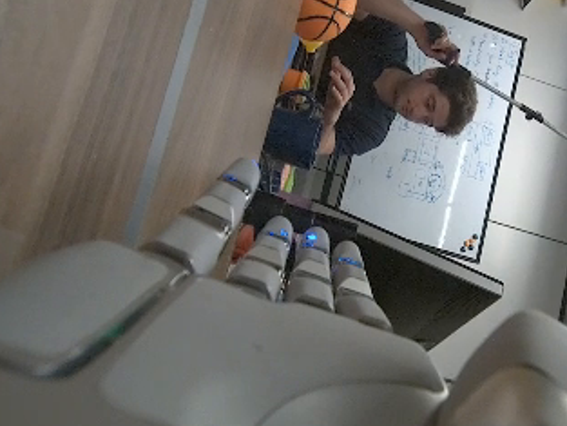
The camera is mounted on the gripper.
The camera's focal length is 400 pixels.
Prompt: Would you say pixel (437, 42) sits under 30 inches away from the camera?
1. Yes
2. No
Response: 2

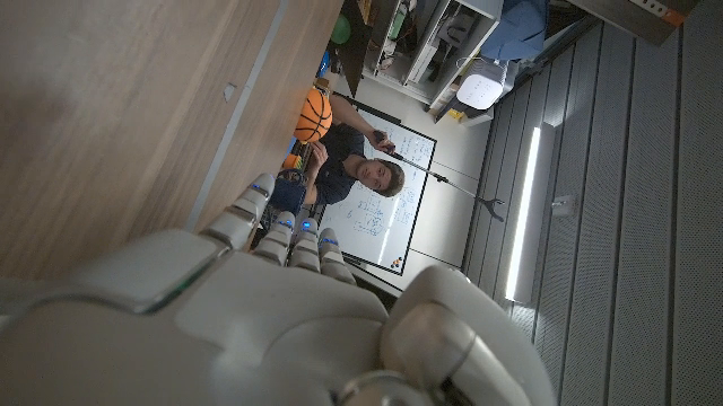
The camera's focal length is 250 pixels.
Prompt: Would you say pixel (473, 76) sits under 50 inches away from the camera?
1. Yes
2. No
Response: 2

